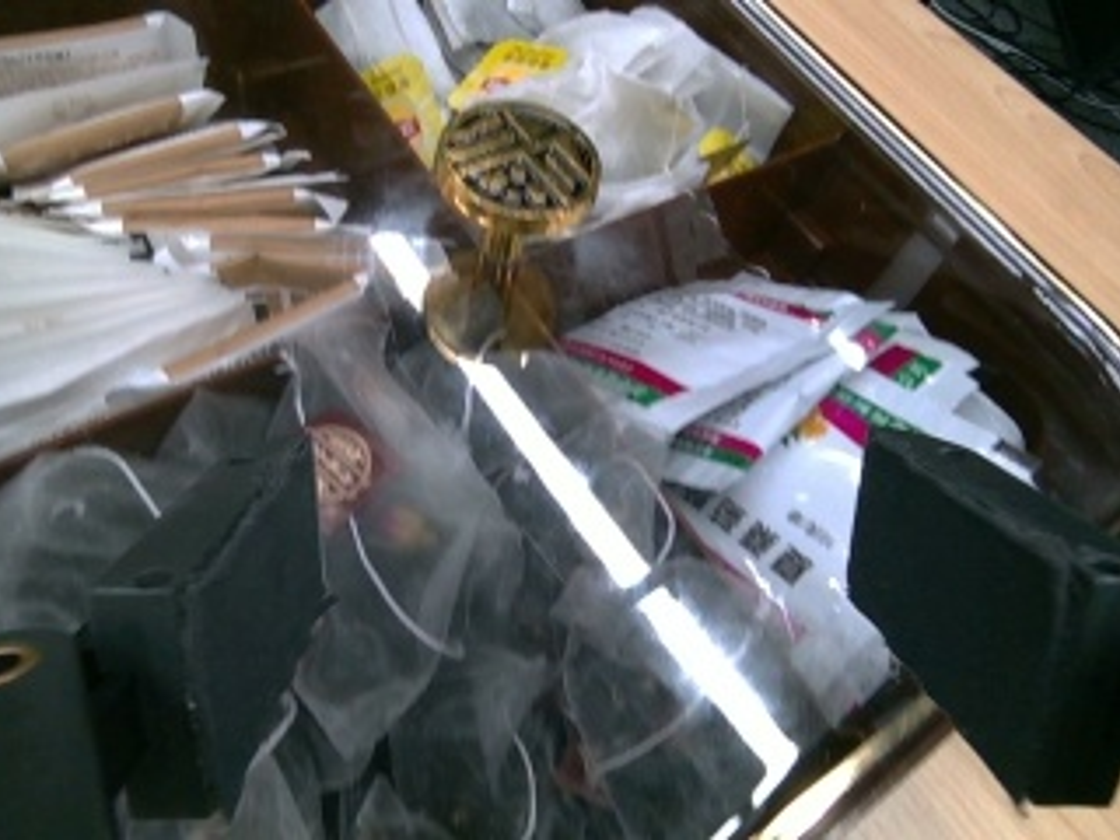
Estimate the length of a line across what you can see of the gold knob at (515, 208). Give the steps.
Physical size: about 5.0 cm
Endpoints: (508, 346), (521, 102)
Size in pixels = sqrt((521 - 508)^2 + (346 - 102)^2) = 244 px
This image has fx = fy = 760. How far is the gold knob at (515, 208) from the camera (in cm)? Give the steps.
Distance = focal length * physical size / size in pixels = 760 * 5.0 / 244 = 15.6 cm
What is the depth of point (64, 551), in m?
0.131
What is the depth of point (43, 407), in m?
0.142
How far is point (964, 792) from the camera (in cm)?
19.0
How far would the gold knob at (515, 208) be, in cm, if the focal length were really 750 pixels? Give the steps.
Distance = focal length * physical size / size in pixels = 750 * 5.0 / 244 = 15.4 cm
